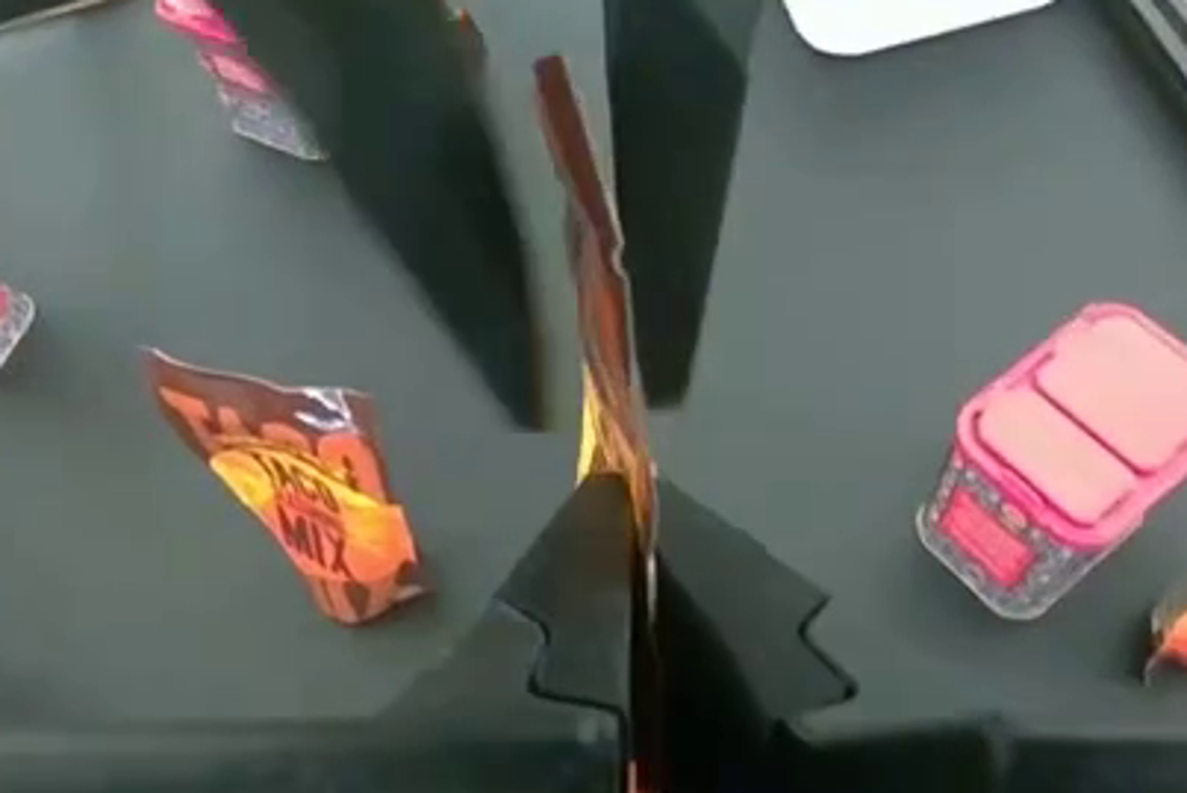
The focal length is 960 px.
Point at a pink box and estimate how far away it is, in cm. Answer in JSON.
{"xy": [1091, 428], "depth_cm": 25.1}
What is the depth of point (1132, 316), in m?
0.26
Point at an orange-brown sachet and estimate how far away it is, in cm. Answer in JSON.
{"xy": [278, 437], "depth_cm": 27.4}
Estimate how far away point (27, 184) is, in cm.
50.7
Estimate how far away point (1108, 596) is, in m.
0.31
